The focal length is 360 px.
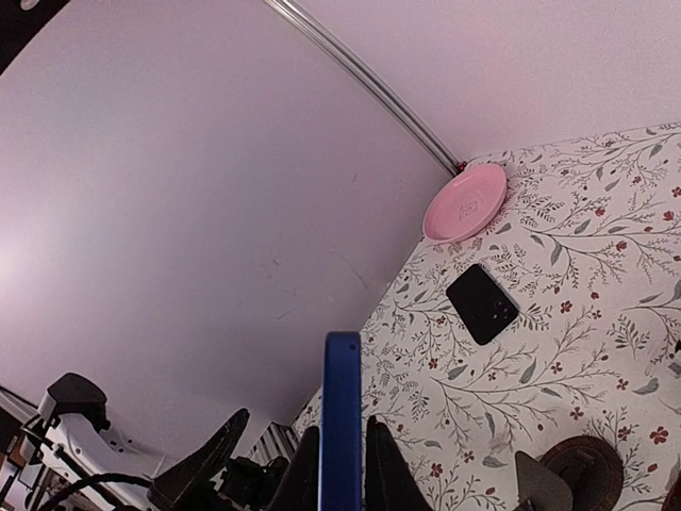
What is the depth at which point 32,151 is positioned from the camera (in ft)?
1.64

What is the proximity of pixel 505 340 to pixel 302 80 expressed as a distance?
62.9cm

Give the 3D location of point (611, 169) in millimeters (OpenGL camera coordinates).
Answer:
(399, 124, -425)

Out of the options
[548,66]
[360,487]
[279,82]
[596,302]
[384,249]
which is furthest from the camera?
[384,249]

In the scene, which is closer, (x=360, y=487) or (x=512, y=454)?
(x=360, y=487)

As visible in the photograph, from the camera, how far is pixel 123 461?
28.6 centimetres

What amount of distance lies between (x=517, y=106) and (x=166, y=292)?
73.9 centimetres

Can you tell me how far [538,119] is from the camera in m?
0.56

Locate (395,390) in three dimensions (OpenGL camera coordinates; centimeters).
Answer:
(8.1, -20.9, -52.4)

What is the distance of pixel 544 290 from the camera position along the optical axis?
1.380 feet

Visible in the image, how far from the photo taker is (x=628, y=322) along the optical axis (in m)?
0.29

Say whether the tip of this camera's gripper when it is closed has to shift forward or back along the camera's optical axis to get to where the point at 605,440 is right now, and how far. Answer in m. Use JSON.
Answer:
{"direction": "forward", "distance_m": 0.149}

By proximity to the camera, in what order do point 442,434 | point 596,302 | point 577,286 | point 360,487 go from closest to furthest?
point 360,487 → point 596,302 → point 577,286 → point 442,434

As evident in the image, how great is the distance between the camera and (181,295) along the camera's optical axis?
645 millimetres

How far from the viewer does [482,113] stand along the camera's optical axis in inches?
25.49

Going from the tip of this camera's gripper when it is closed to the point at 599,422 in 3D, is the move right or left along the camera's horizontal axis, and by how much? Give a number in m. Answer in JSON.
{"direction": "right", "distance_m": 0.245}

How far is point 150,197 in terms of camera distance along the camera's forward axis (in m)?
0.61

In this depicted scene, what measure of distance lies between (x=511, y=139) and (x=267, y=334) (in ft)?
2.08

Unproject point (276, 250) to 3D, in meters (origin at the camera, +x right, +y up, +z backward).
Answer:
(-0.131, 0.005, -0.713)

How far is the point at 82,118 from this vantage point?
1.768 ft

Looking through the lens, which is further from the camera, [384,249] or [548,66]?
[384,249]

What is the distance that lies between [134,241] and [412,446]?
58.2cm

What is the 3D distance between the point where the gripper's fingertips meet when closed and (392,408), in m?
0.45

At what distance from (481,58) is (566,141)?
213mm

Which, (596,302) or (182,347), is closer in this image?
(596,302)

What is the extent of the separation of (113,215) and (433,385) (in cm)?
62.0

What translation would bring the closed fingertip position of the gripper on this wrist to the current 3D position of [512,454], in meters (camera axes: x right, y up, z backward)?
(0.178, -0.159, -0.220)
